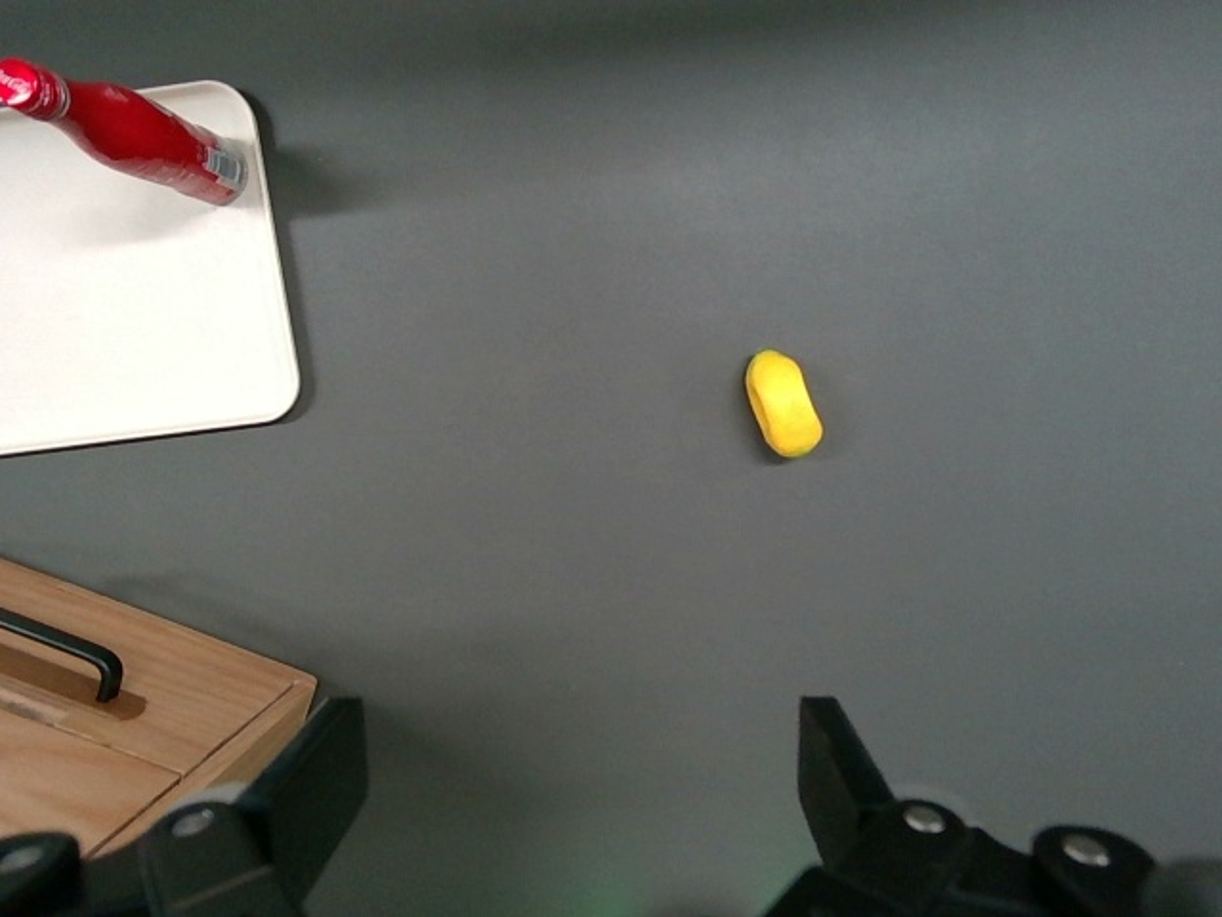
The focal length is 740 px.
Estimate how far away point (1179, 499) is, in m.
0.607
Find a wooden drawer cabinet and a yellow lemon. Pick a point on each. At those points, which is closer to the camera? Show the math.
Wooden drawer cabinet: at (117, 726), depth ≈ 49.1 cm
Yellow lemon: at (783, 404), depth ≈ 54.6 cm
Compare the depths: 49.1 < 54.6
Answer: wooden drawer cabinet
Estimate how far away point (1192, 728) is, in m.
0.633
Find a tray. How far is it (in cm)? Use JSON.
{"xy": [117, 323], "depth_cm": 59.1}
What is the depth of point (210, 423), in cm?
60.1
